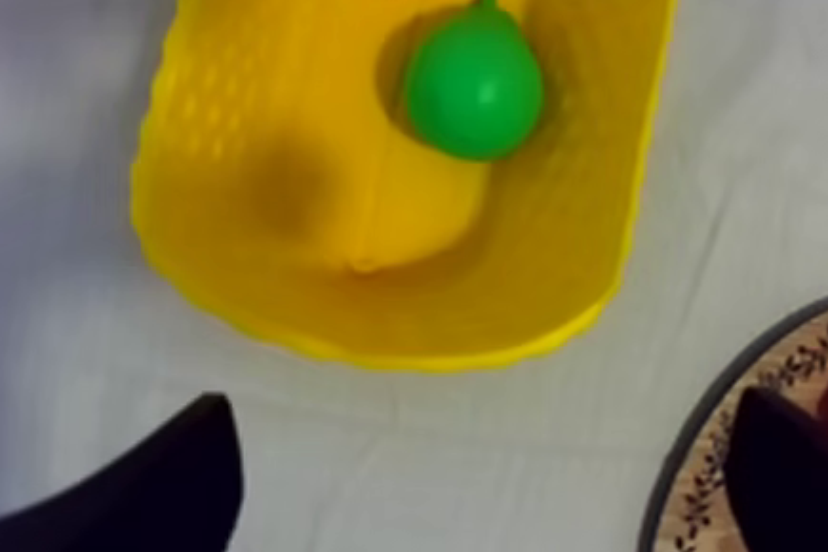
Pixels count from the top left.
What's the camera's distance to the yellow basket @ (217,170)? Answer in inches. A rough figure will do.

13 inches.

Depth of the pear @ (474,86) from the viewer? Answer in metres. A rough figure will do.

0.32 metres.

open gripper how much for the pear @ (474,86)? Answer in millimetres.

67 millimetres.

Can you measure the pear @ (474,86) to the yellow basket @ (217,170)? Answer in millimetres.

122 millimetres.

